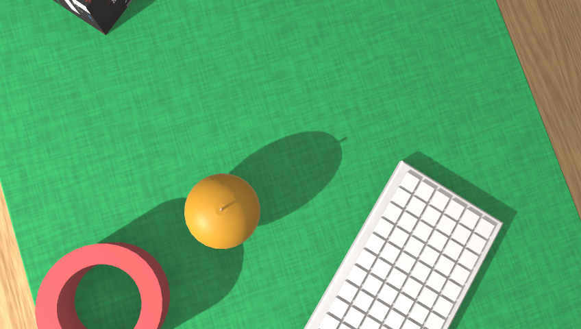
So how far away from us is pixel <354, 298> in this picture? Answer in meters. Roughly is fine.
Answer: Approximately 0.52 m
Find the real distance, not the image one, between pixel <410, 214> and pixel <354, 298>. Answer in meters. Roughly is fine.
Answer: Approximately 0.11 m
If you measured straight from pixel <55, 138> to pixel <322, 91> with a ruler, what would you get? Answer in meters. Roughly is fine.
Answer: Approximately 0.29 m
